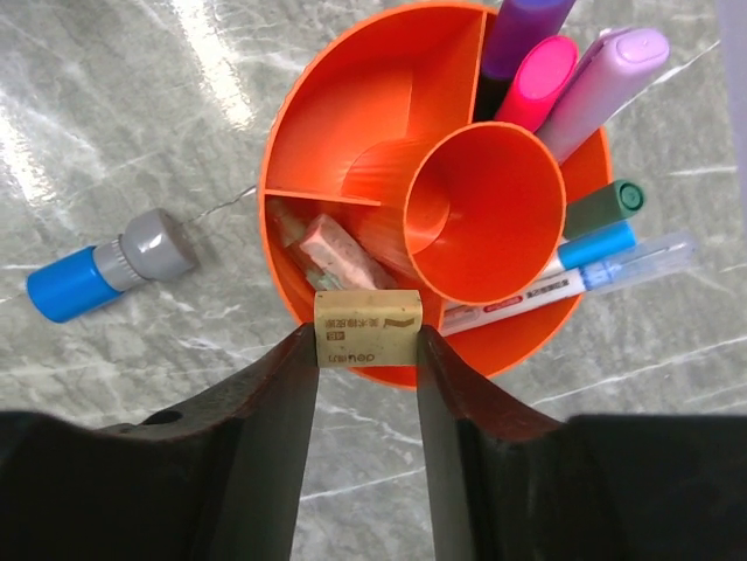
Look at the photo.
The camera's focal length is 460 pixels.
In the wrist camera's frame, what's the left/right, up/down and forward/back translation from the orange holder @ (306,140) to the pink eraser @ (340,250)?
right: 0.7 in, then down: 2.0 in, then back: 0.4 in
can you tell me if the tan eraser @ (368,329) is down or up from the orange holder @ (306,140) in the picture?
down
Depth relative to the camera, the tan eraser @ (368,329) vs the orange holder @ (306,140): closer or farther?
closer
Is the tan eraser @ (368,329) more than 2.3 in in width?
no
